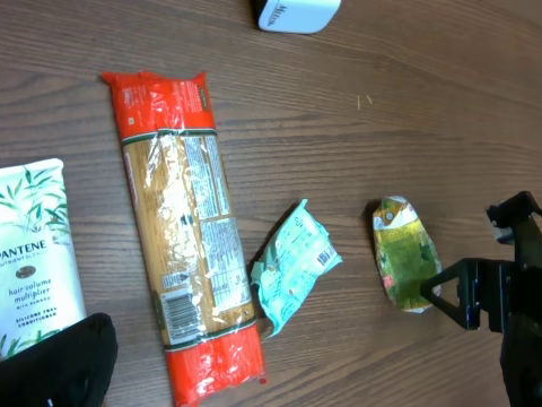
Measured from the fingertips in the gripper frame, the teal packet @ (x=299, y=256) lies 0.3 centimeters left, 14.0 centimeters down and 24.4 centimeters forward.
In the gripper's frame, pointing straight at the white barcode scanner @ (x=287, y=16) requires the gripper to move up.
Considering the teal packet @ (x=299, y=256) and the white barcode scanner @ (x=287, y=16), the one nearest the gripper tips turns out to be the teal packet.
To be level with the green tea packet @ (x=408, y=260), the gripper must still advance 28.4 centimeters.
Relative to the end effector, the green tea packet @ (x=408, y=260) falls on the right.
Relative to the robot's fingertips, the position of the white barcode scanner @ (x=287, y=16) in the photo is higher.
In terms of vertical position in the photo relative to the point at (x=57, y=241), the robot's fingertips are further down.
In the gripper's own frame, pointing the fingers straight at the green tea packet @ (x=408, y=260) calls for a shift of 12.3 centimeters right and 17.4 centimeters down.
